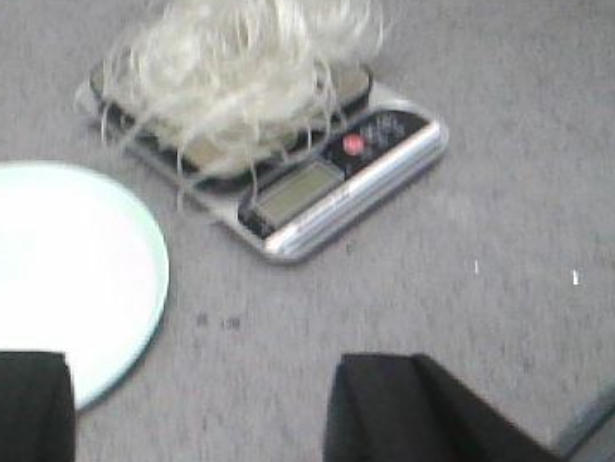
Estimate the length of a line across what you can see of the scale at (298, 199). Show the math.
True size ≈ 15.5 cm
Edges: (200, 202), (444, 124)
Size in pixels = √((444 - 200)² + (202 - 124)²) = 256 px
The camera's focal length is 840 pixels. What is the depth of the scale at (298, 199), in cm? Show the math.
Depth = focal length × true size / size in pixels = 840 × 15.5 / 256 = 50.9 cm
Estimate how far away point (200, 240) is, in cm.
48.5
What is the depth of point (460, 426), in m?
0.092
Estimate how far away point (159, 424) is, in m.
0.407
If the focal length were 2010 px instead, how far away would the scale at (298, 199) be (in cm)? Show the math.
Depth = focal length × true size / size in pixels = 2010 × 15.5 / 256 = 121.7 cm
